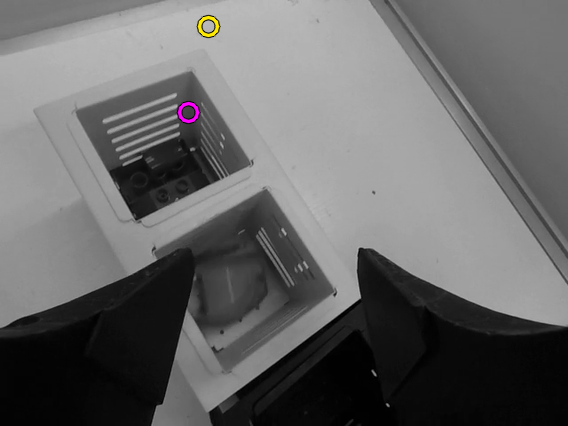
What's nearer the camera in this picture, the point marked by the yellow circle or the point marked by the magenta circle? The point marked by the magenta circle is closer.
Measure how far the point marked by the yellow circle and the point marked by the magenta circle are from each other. 0.192 m
